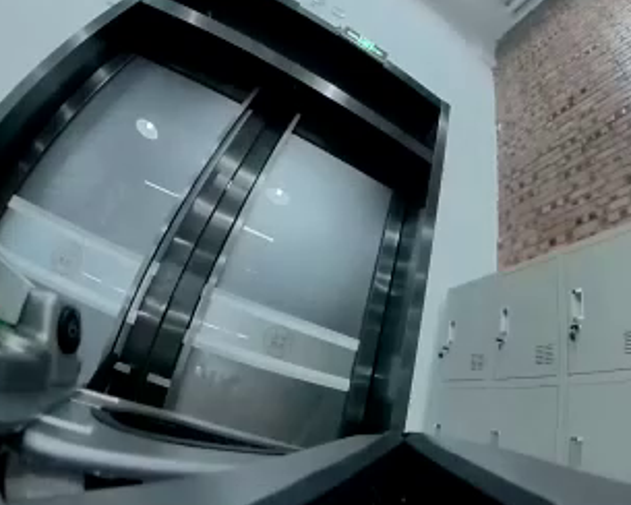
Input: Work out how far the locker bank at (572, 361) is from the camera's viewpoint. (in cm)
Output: 64.8
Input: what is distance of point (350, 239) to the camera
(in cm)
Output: 159.0
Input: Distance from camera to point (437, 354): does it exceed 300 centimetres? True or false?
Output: False
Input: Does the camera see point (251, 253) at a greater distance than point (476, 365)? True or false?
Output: True
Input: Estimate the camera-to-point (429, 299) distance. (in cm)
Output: 135.5
